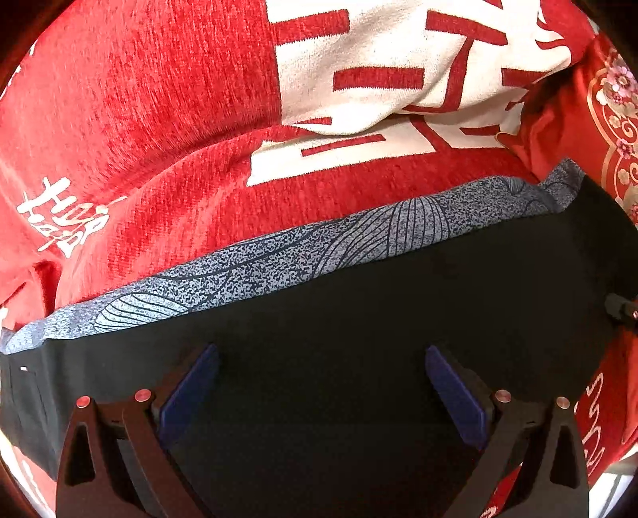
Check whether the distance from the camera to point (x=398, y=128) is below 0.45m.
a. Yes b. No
a
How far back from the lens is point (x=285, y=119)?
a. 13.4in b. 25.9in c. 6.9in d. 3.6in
c
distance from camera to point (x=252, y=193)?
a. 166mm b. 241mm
a
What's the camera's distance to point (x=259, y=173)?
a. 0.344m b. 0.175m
b
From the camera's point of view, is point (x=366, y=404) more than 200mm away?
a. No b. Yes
a
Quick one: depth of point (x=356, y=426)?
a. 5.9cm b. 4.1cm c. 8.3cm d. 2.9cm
c
